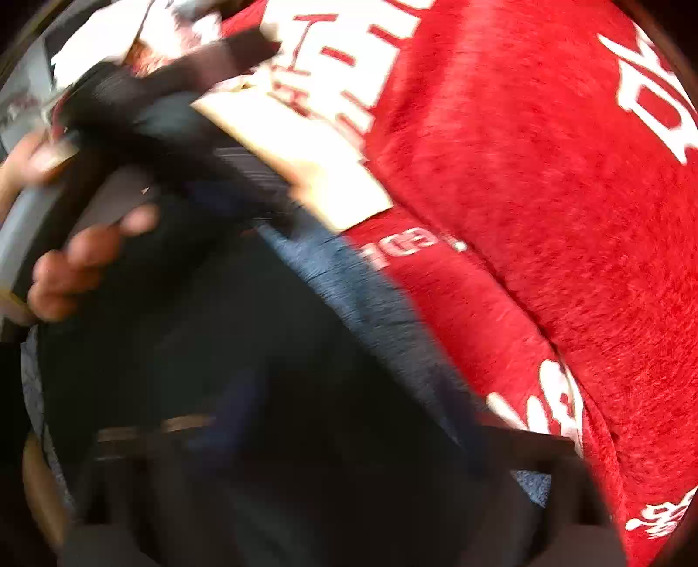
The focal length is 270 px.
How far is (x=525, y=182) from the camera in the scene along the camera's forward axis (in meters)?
0.160

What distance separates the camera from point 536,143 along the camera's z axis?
0.464ft

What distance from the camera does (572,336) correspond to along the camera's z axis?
0.158 m
